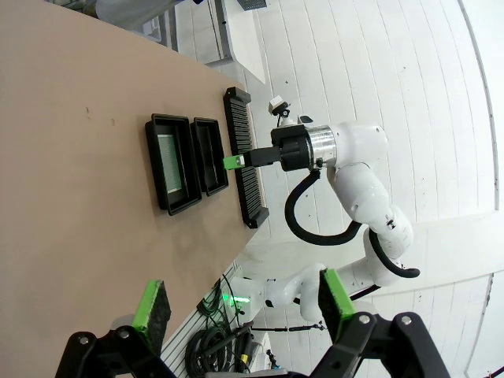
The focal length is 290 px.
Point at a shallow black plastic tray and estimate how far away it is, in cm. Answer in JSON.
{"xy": [177, 176], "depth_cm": 59.6}
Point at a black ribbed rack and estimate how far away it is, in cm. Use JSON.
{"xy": [237, 98], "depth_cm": 93.4}
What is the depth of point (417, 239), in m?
1.84
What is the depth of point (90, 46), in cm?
36.0
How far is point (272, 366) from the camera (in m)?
1.21
